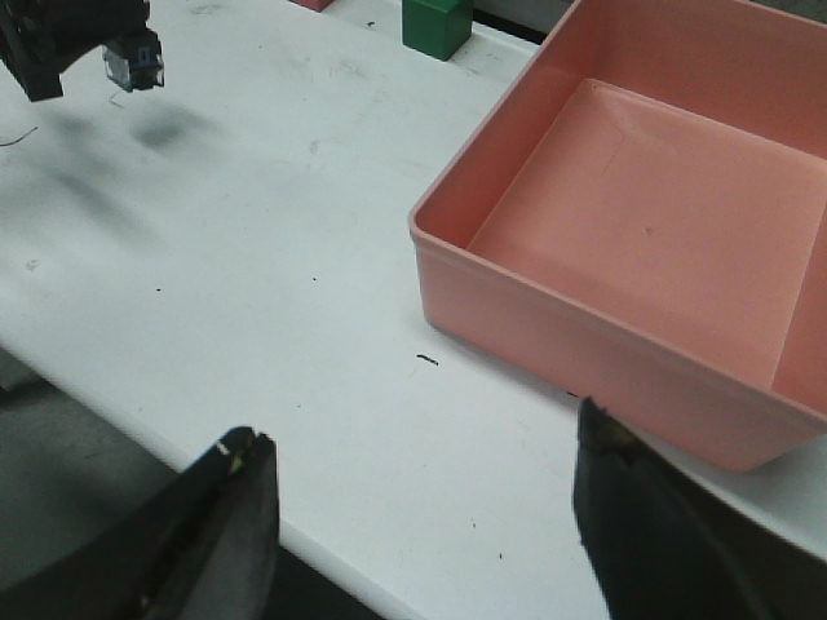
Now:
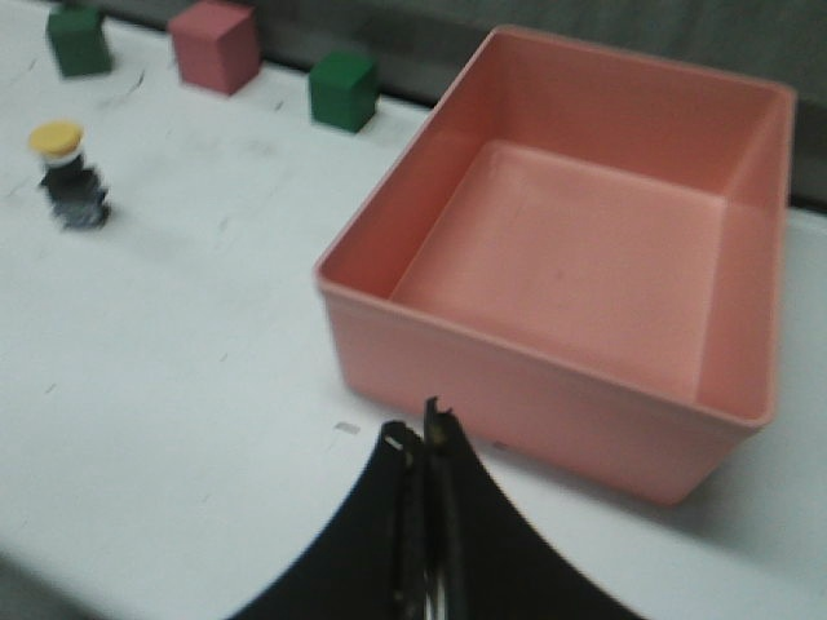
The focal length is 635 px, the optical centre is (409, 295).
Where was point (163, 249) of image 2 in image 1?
[255, 168]
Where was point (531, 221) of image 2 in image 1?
[623, 170]
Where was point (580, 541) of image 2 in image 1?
hidden
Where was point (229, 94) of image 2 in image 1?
[320, 9]
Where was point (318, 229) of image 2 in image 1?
[405, 160]
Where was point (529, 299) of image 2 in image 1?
[612, 252]
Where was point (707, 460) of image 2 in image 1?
[780, 439]
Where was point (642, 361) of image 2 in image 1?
[722, 327]
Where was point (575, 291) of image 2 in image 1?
[661, 249]
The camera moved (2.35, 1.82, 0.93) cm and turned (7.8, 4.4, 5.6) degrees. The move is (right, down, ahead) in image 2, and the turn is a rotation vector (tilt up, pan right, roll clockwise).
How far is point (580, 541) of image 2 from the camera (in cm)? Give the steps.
In image 1: hidden, so can't triangulate
Estimated depth ≈ 35.1 cm
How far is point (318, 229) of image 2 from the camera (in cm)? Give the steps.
In image 1: (405, 160)
Lens distortion: small
With the camera's turn undone = (405, 160) rotated by (-7.8, -4.4, -5.6) degrees = (348, 251)
Shift in x = 348 − 318 = 30 px
Pixels from centre = 348 − 409 = -61 px
Depth = (focal length × move right − pixels from centre × move ahead) / shift = (635 × 2.35 − (-61) × 0.93) / 30 = (1492.25 − (-56.73)) / 30 = 1548.98 / 30 = 51.6 cm
